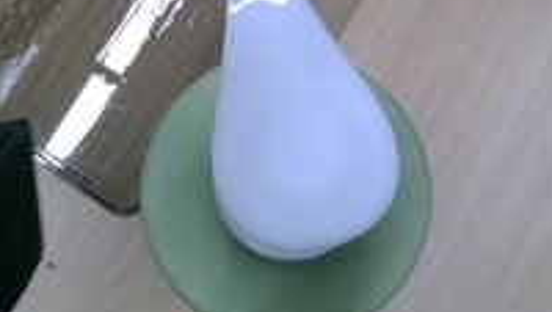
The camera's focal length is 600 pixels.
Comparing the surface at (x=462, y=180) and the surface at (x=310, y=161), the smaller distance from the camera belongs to the surface at (x=310, y=161).
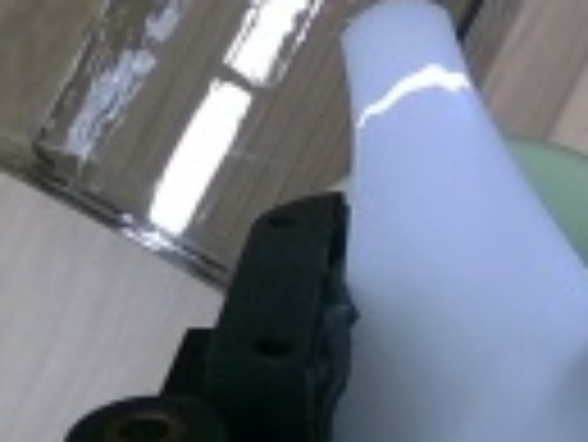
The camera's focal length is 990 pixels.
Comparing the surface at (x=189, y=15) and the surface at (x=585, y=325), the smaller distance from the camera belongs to the surface at (x=585, y=325).
